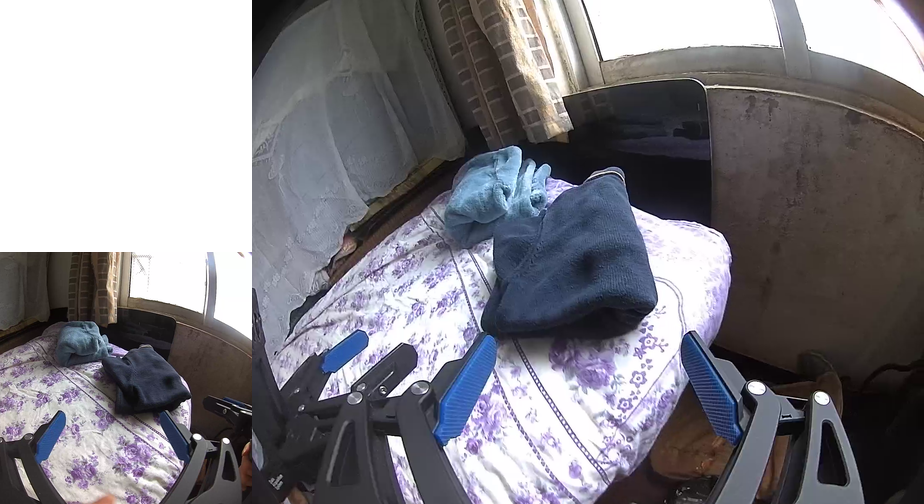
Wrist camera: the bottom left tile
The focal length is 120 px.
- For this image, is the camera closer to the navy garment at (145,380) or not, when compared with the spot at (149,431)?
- no
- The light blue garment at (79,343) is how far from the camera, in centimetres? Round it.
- 33 cm from the camera.
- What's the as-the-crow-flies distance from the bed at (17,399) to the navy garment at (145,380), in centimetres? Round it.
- It's about 33 cm.
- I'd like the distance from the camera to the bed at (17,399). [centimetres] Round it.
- Around 20 cm.
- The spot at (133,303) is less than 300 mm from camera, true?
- no
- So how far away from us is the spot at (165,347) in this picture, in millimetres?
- About 628 mm from the camera.
